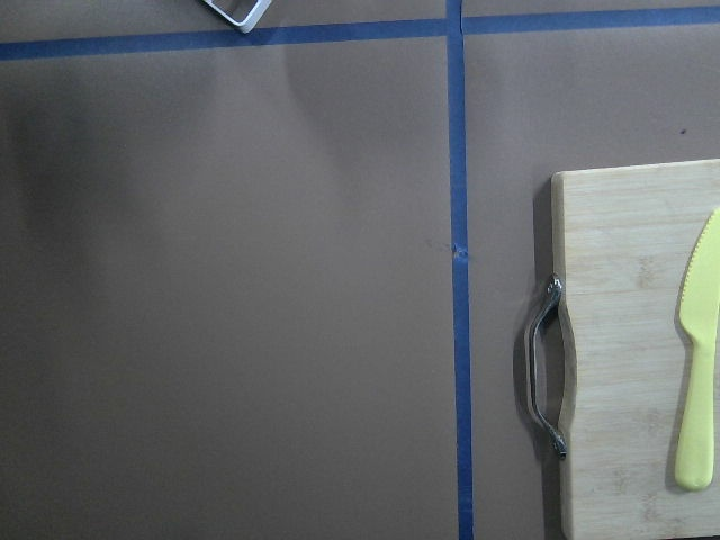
So how far away from us is the point at [205, 363] in this picture? Give it in centimeters.
=> 32.6 cm
What's the z-distance of the point at [214, 38] from the camera? Give it in centimeters.
=> 30.5 cm
Please tell me the depth of the point at [124, 289] as seen from the camera. Give it in centimeters.
=> 32.1 cm
How far into the scene is the point at [470, 433], counting from the camera? Give it in centimeters.
=> 33.3 cm
Give the depth of the point at [217, 228] relative to the camera. Give it in centimeters.
=> 31.7 cm
From where this photo was taken, how far away is the point at [497, 377]? Give it in centimeters.
=> 32.9 cm
How far off is the point at [214, 38] from the point at [470, 433]? Give it in centimeters.
=> 28.6 cm
